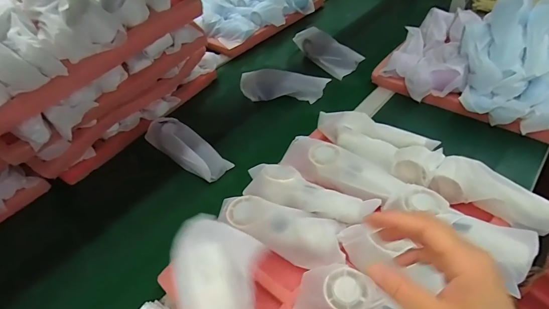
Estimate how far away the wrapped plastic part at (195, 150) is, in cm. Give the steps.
Endpoints: (152, 122), (222, 174)
True size ≈ 17.1 cm
Apparent size = √((222 - 152)² + (174 - 122)²) = 87 px
Focal length ≈ 320 px
Distance from the camera = focal length · true size / apparent size = 320 · 17.1 / 87 = 62.9 cm
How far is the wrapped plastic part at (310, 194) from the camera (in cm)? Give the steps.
Endpoints: (248, 171), (376, 207)
True size ≈ 19.7 cm
Apparent size = √((376 - 248)² + (207 - 171)²) = 133 px
Distance from the camera = focal length · true size / apparent size = 320 · 19.7 / 133 = 47.4 cm
